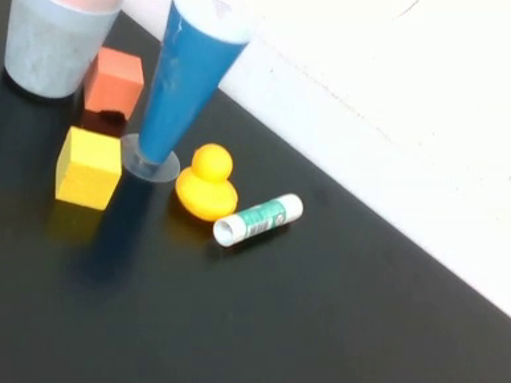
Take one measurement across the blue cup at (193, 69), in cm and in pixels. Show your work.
Physical size ~ 14.2 cm
Opposite edges: (155, 181), (217, 0)
Apparent size = sqrt((217 - 155)**2 + (181 - 0)**2) = 191 px
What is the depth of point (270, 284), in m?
0.582
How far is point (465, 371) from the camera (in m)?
0.609
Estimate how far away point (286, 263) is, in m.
0.607
